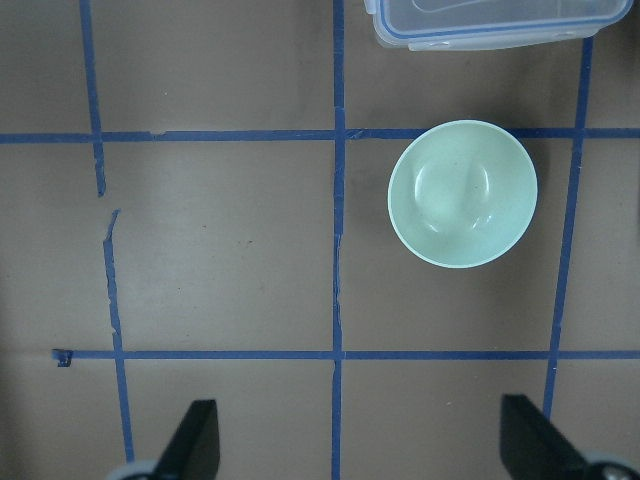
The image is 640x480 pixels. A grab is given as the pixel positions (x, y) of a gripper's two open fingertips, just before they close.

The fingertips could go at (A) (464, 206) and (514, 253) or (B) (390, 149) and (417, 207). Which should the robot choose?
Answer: A

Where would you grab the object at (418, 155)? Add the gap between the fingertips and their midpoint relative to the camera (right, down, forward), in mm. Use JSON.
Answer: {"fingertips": [[465, 171], [493, 116]], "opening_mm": 56, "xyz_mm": [150, -92, 444]}

